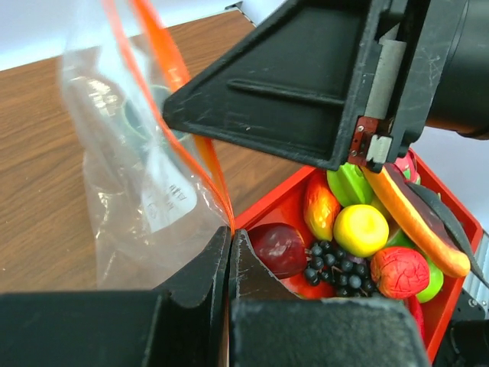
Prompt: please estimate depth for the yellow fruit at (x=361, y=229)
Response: Roughly 40.3 centimetres.

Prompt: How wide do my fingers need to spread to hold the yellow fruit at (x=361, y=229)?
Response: Roughly 7.1 centimetres.

